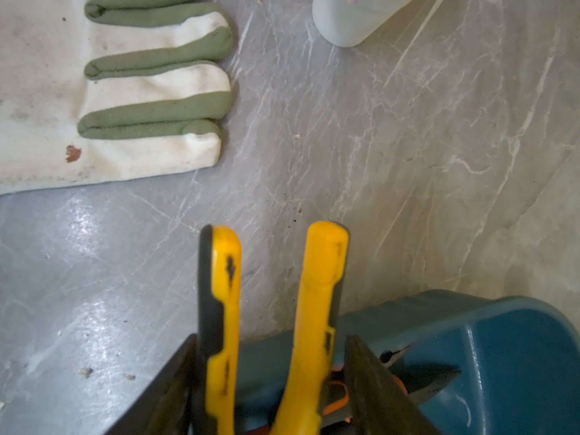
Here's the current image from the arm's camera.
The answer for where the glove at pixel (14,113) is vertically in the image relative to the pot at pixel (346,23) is down.
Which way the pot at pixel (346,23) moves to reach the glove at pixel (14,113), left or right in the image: left.
